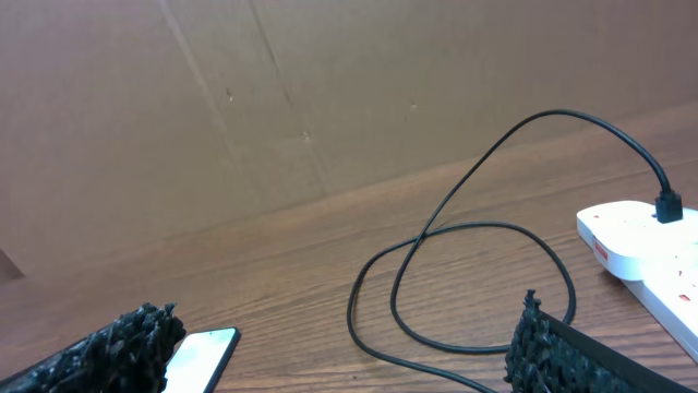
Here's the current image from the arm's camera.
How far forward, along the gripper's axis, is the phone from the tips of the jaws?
7.3 inches
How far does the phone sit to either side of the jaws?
left 6.3 inches
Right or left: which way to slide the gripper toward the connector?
right
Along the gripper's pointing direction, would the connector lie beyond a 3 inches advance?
yes
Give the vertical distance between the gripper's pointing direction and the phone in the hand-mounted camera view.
down 9.7 inches
